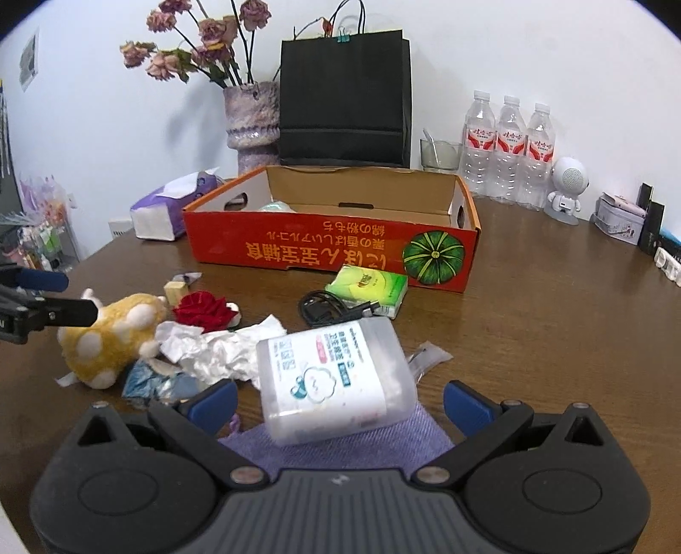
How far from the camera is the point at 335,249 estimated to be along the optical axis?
31.2 cm

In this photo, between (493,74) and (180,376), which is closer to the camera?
(180,376)

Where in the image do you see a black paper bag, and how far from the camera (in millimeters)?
(345, 98), 496 millimeters

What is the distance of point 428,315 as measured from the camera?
0.924 feet

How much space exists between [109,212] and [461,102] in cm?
137.6

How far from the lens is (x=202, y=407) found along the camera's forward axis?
98 millimetres

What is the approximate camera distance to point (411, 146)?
608 mm

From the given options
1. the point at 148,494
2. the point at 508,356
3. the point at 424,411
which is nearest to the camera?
the point at 148,494

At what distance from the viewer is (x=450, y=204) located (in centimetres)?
46.5

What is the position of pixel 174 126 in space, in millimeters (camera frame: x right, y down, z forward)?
(-506, -549, 747)

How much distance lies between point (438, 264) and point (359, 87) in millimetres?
406

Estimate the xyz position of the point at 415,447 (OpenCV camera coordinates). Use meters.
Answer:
(0.044, 0.083, 0.172)

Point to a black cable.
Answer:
(328,309)

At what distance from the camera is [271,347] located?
0.18 metres

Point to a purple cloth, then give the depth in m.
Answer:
(341, 443), 0.178 m

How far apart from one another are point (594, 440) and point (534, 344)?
0.692 feet

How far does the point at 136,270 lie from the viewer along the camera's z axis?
0.37m

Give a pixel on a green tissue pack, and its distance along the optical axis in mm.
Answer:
(370, 284), 286 mm

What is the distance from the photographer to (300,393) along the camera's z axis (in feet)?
0.53

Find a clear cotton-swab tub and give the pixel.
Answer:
[336, 379]

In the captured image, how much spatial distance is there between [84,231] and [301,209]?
59.01 inches

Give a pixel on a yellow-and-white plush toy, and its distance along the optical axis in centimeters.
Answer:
[111,337], 20.0 centimeters

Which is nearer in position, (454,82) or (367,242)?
(367,242)
